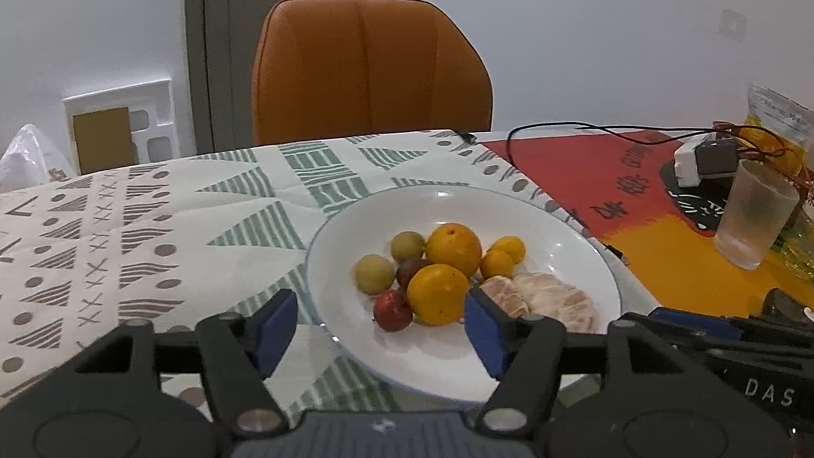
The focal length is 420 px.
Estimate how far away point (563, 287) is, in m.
0.26
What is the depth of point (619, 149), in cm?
58.2
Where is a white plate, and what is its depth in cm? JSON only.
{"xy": [435, 362], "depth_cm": 23.3}
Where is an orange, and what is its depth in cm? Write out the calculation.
Location: (438, 290)
Endpoints: (429, 325), (444, 264)
Apparent span = sqrt((444 - 429)^2 + (325 - 264)^2) = 63 px
True span ≈ 3.8 cm
Distance = focal length * true span / apparent span = 420 * 3.8 / 63 = 25.3 cm
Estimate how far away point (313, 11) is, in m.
0.69
